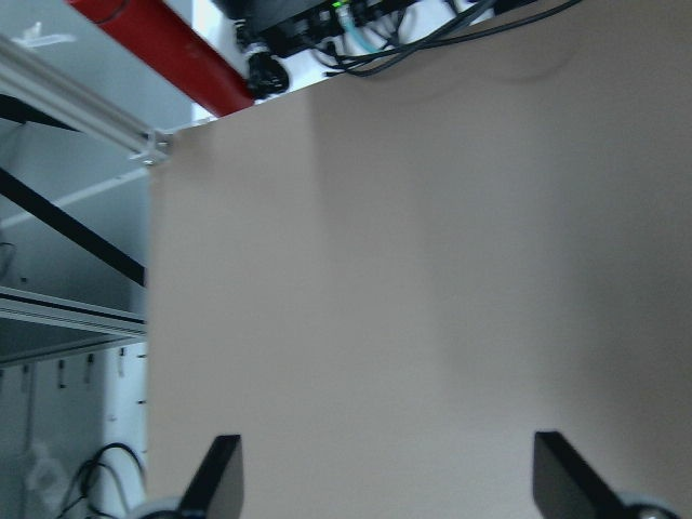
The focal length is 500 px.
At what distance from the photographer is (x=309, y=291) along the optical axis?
437 millimetres

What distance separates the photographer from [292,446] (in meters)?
0.410

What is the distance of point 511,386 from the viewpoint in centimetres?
34.7

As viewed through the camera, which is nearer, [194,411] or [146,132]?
[194,411]

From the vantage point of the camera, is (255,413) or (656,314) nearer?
(656,314)

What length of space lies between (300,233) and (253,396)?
5.89 inches

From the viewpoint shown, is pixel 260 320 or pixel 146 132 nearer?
pixel 260 320

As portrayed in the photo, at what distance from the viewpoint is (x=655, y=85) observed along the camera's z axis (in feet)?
1.162

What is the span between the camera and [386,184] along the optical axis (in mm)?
428

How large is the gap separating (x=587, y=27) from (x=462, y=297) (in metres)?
0.231

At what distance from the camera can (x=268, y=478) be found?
0.413 meters

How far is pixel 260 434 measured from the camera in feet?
1.397

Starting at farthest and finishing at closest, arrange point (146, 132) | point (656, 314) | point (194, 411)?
point (146, 132), point (194, 411), point (656, 314)

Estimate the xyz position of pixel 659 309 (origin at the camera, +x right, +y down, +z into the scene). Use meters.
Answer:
(0.199, 0.030, 0.320)

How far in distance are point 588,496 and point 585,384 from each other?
0.255 meters

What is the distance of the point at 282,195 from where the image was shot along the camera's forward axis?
47.7 centimetres

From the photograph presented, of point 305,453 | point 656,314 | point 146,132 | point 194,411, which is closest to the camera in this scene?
point 656,314

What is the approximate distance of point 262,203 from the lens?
0.486m

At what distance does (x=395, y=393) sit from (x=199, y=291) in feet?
0.736

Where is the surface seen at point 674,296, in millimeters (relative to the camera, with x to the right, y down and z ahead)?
(208, 22, 319)

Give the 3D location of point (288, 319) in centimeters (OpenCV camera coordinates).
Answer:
(-5.1, 5.0, 44.0)

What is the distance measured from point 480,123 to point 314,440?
28.7 cm

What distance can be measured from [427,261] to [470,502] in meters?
0.174
